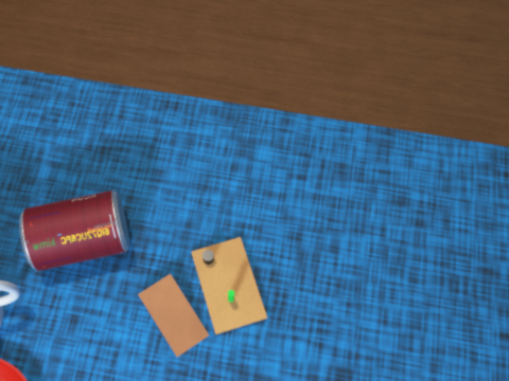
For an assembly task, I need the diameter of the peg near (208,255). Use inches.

0.5 in

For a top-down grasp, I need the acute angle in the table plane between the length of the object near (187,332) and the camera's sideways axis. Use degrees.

55°

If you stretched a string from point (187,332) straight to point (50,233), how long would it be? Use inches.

7.5 in

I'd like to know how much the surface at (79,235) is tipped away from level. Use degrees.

31°

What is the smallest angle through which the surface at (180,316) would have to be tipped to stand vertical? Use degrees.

77°

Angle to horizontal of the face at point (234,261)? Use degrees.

0°

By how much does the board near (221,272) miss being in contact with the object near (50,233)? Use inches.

2.9 in

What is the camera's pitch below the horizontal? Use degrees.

67°

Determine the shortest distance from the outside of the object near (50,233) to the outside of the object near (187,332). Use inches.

1.9 in

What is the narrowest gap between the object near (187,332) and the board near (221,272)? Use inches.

0.3 in

